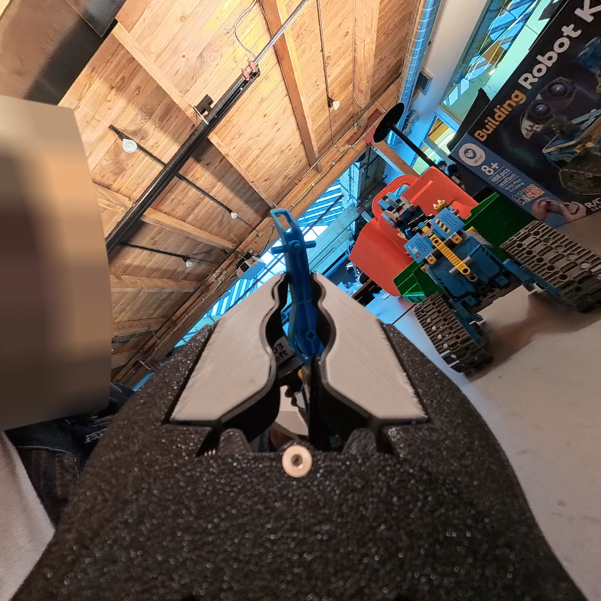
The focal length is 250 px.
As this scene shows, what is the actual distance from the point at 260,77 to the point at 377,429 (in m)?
4.04

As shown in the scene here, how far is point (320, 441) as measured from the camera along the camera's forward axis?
0.554ft

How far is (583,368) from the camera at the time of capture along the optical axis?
186 mm

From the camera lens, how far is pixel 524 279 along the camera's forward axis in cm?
25.8

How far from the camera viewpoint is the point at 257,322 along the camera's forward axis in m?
0.10

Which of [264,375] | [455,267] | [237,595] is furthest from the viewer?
[455,267]

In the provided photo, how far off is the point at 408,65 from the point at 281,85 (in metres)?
1.96

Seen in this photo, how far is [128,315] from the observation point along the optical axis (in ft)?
15.25

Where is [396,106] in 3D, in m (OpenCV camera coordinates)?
(0.967, -1.948, 2.532)

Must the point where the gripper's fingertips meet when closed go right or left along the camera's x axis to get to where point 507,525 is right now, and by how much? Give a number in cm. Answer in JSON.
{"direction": "right", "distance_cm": 3.9}

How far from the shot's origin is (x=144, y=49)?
2.08 metres

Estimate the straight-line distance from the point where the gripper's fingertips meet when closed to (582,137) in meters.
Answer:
0.43

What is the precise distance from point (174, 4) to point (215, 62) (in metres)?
0.56

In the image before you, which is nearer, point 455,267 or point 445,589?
point 445,589

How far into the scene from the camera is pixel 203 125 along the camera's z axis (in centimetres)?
251.4

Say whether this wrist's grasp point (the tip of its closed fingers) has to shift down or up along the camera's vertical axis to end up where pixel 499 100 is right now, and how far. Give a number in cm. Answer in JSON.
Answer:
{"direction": "up", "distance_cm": 25.8}

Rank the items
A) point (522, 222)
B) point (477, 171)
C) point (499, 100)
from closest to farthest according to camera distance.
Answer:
1. point (499, 100)
2. point (477, 171)
3. point (522, 222)

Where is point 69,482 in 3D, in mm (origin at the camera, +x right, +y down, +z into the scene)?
(-229, 180, 249)

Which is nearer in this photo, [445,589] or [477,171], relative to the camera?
[445,589]

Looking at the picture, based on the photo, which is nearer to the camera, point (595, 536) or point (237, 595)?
point (237, 595)

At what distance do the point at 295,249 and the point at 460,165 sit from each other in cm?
50.8

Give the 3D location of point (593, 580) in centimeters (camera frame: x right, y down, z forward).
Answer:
(12.1, 11.6, 10.5)

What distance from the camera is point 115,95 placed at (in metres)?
2.17

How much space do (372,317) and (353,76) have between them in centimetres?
563.0

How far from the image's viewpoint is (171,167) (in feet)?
8.60

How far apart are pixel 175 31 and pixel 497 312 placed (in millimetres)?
3175

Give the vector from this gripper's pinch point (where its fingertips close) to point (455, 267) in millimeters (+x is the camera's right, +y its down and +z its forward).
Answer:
(170, -21, 123)
